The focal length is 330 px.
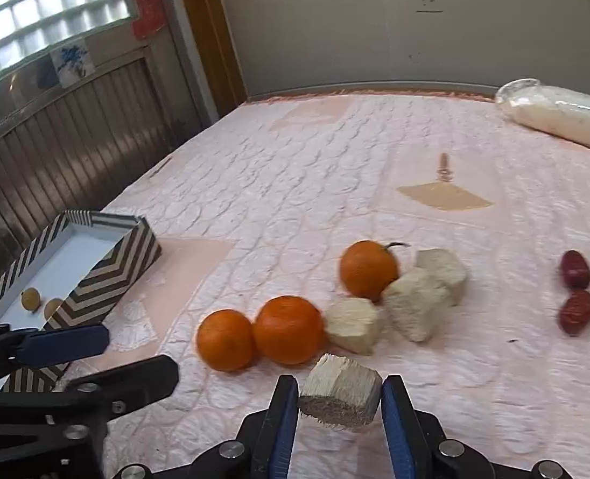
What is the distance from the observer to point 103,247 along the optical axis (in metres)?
0.314

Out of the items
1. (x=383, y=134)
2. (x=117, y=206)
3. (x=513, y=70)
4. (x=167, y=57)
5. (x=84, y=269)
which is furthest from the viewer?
(x=167, y=57)

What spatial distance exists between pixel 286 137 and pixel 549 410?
0.402 meters

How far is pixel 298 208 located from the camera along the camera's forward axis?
270 millimetres

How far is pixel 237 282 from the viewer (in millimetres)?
214

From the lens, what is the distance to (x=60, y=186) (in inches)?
18.61

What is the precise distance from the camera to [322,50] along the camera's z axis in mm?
669

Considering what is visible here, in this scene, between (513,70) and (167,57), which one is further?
(167,57)

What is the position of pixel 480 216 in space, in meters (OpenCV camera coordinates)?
(0.134, -0.022, 0.216)

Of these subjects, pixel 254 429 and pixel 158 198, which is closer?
pixel 254 429

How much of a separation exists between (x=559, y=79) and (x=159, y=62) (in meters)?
0.821

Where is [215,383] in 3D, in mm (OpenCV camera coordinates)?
(-43, 73, 157)

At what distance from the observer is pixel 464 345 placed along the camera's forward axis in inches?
5.48

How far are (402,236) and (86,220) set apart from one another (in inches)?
13.26

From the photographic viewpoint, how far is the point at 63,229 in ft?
1.207

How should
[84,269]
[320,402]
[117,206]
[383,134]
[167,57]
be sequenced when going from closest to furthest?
[320,402] < [84,269] < [383,134] < [117,206] < [167,57]

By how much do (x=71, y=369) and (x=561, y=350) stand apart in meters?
0.312

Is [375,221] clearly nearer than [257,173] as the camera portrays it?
Yes

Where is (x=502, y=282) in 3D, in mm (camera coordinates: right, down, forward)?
(119, 21, 164)

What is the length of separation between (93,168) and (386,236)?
0.557 metres

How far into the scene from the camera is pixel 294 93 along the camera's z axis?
0.756 m

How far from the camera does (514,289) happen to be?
15.7cm
